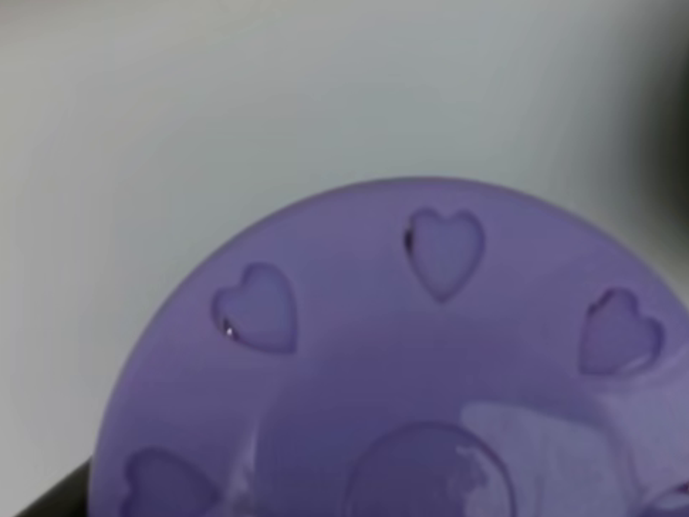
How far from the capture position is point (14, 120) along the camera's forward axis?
18.7cm

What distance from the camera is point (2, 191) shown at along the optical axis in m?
0.185

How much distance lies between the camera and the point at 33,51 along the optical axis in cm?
18.8

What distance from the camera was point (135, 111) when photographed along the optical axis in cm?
18.7

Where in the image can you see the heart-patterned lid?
[424, 404]

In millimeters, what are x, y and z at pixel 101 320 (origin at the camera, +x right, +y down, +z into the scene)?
(-50, 13, 183)

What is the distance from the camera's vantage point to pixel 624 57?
0.615 feet

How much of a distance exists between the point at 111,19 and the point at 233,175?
0.140 ft

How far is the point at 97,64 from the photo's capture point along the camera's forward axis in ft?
0.616

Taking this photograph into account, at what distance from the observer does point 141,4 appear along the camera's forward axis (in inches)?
7.44

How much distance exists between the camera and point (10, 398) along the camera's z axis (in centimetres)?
18.1

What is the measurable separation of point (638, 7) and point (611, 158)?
35 millimetres

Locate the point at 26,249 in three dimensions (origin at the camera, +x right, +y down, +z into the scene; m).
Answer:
(-0.066, -0.002, 0.184)

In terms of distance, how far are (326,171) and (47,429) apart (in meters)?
0.078

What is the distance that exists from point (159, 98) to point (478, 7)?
71 mm
